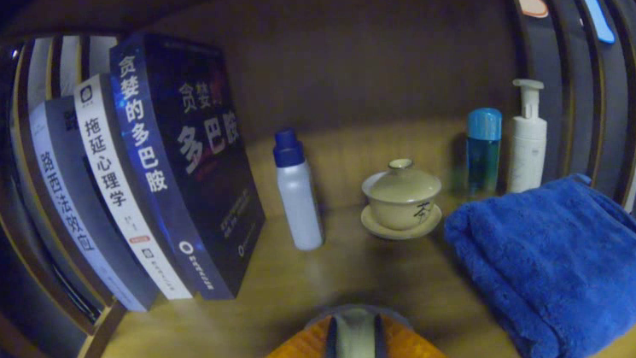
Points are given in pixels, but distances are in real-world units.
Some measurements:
Operator: Say how far point <518, 29> is from point <377, 232>. No need to be exact.
Robot: 37 cm
Operator: I need to know: is the pump bottle over 20 cm from the camera? If it isn't there, say "n/a".
Robot: yes
Operator: Can the camera see the folded blue towel right now?
Robot: yes
Operator: Range to the saucer? No need to be exact. If it isn't there, say "n/a".
Robot: 27 cm
